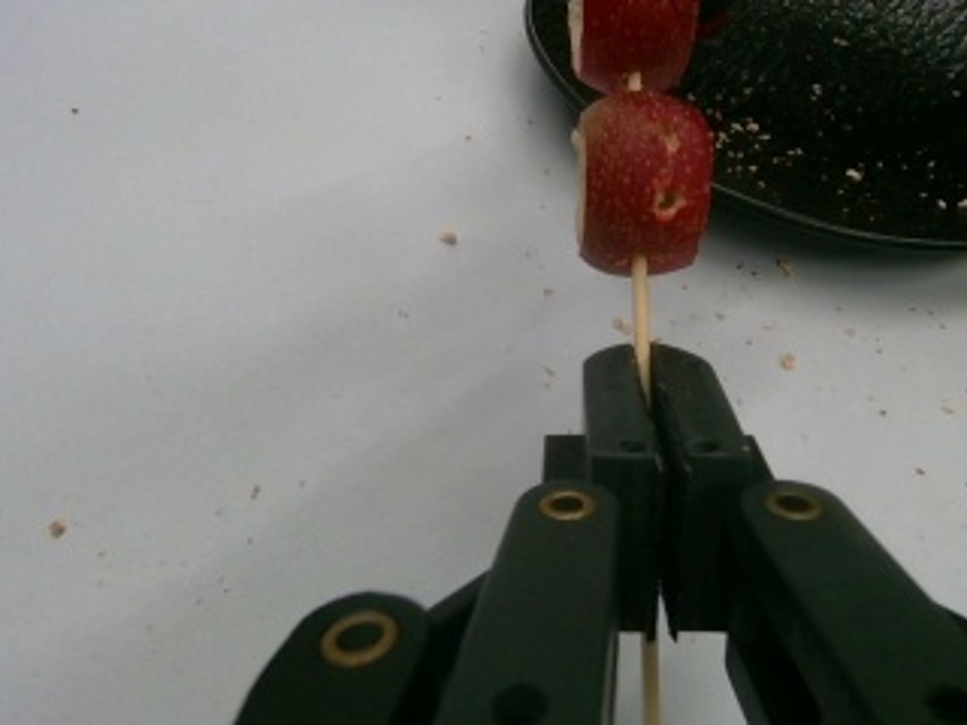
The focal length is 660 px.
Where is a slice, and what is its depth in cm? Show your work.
Position in the image: (642, 137)
Endpoints: (643, 92), (643, 255)
Span in pixels = 255 − 92 = 163 px
Real span ≈ 2.2 cm
Distance = focal length × real span / span in pixels = 660 × 2.2 / 163 = 8.9 cm
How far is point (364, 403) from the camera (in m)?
0.148
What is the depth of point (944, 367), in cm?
17.8
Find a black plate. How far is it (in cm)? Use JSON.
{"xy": [914, 134], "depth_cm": 23.2}
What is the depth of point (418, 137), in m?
0.208
